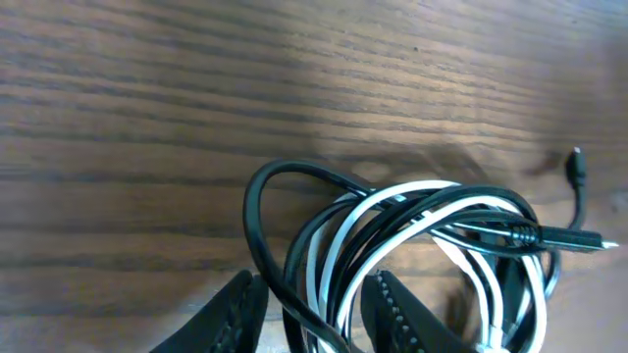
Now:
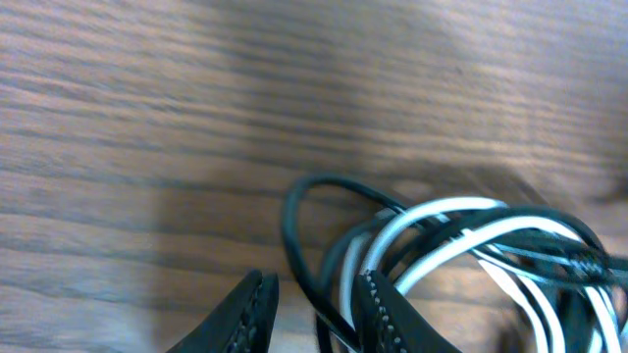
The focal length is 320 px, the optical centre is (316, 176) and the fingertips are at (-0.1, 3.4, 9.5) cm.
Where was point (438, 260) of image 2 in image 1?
[399, 240]
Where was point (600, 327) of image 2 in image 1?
[530, 286]
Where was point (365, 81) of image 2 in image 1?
[322, 59]
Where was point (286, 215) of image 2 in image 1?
[247, 207]
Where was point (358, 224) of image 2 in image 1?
[323, 210]
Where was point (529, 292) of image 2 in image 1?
[475, 261]
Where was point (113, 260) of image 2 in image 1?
[48, 268]
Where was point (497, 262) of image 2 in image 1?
[448, 237]
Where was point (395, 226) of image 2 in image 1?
[358, 210]
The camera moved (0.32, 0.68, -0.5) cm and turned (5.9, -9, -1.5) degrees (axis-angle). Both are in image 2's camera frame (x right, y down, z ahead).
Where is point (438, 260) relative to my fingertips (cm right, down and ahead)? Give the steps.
Same point in image 1: (399, 240)
Lens distortion: small
Without the rotation = (399, 240) rotated by (-5.9, 9, 1.5) degrees = (456, 283)
Parallax in y = 283 - 260 = 23 px
Pixels from centre = 283 - 176 = 107 px
Depth = (focal length * move down - pixels from centre * move ahead) / parallax = (320 * 0.68 - 107 * (-0.5)) / 23 = (217.6 - (-53.5)) / 23 = 271.1 / 23 = 11.8 cm
Right of the camera = (x - centre x) * depth / focal length = (438 - 316) * 11.8 / 320 = 4.5 cm
Down from the camera = (y - centre y) * depth / focal length = (260 - 176) * 11.8 / 320 = 3.1 cm
From the fingertips = (right, down, depth) - fingertips = (4.5, 3.1, 11.8) - (-0.1, 3.4, 9.5) = (4.6, -0.3, 2.3) cm
Between the fingers? no
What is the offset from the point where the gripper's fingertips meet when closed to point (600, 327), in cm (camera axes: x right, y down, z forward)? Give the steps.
Same point in image 1: (530, 286)
Lens distortion: small
Without the rotation = (530, 286) rotated by (-5.9, 9, 1.5) degrees = (621, 350)
Parallax in y = 350 - 327 = 23 px
Pixels from centre = 350 - 176 = 174 px
Depth = (focal length * move down - pixels from centre * move ahead) / parallax = (320 * 0.68 - 174 * (-0.5)) / 23 = (217.6 - (-87)) / 23 = 304.6 / 23 = 13.2 cm
Right of the camera = (x - centre x) * depth / focal length = (600 - 316) * 13.2 / 320 = 11.7 cm
Down from the camera = (y - centre y) * depth / focal length = (327 - 176) * 13.2 / 320 = 6.2 cm
From the fingertips = (right, down, depth) - fingertips = (11.7, 6.2, 13.2) - (-0.1, 3.4, 9.5) = (11.8, 2.8, 3.7) cm
Between the fingers? no
